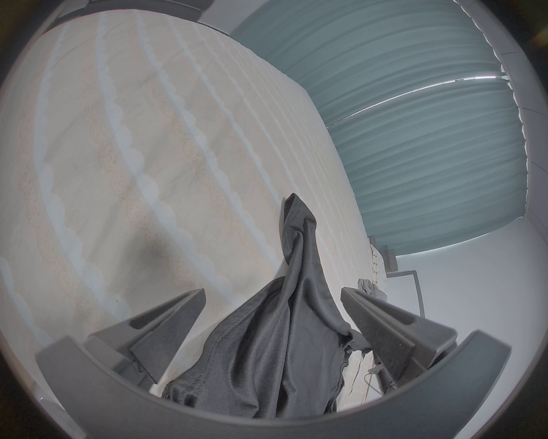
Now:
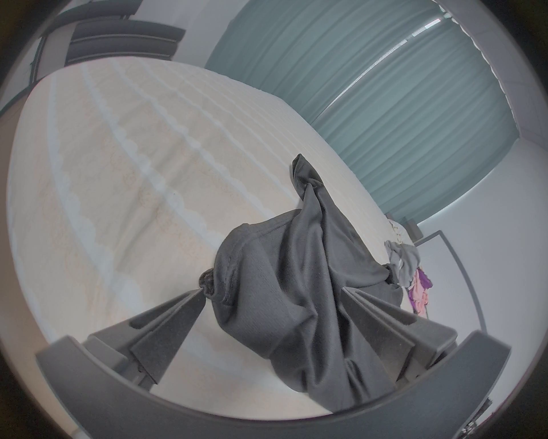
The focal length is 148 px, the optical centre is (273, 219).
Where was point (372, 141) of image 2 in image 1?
[382, 165]
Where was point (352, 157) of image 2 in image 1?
[358, 172]
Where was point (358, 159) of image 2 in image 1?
[362, 176]
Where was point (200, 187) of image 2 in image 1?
[151, 281]
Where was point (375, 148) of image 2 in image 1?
[383, 172]
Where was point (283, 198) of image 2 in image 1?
[262, 268]
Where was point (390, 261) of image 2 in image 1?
hidden
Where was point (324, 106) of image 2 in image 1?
[347, 113]
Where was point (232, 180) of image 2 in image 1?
[198, 257]
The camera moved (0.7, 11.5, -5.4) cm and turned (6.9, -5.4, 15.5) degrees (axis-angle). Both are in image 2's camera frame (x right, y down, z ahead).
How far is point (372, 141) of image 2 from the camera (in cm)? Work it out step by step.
Match in image 1: (382, 165)
Lens distortion: too large to triangulate
Depth: about 119.9 cm
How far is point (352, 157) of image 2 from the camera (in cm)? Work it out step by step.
Match in image 1: (358, 172)
Lens distortion: too large to triangulate
Depth: about 136.0 cm
